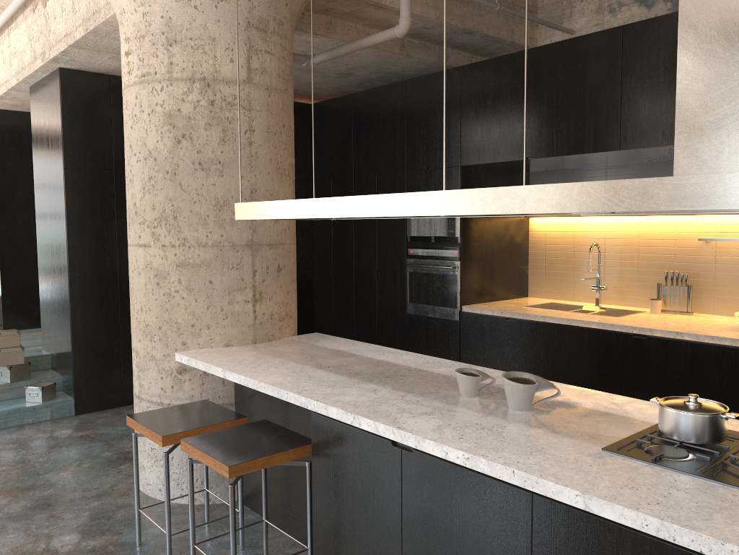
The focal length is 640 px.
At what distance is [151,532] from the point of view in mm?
3506

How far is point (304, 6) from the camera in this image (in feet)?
13.9

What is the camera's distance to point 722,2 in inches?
64.9

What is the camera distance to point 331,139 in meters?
6.89

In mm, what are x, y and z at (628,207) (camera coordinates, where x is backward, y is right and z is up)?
(-1796, 726, 195)

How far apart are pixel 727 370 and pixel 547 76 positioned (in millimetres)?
2435

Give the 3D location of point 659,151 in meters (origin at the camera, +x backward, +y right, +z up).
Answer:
(-4.52, 2.05, 0.89)

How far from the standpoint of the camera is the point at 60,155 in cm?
554

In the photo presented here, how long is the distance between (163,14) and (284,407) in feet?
7.60

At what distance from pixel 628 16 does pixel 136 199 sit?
168 inches

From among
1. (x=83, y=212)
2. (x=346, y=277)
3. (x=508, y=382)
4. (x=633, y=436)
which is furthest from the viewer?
(x=346, y=277)

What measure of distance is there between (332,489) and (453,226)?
3460mm

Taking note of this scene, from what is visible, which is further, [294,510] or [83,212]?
[83,212]

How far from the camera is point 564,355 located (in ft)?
16.0

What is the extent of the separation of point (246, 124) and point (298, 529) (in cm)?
229

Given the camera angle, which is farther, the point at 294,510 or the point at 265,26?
the point at 265,26

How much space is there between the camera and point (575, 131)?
15.4 ft

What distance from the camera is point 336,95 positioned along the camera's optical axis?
7.37 metres

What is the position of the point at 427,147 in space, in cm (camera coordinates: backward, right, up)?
(-583, 53, 119)

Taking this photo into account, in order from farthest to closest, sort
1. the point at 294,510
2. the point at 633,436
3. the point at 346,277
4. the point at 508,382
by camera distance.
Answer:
the point at 346,277, the point at 294,510, the point at 508,382, the point at 633,436

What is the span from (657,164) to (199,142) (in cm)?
371

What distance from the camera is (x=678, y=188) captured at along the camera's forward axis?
169 centimetres
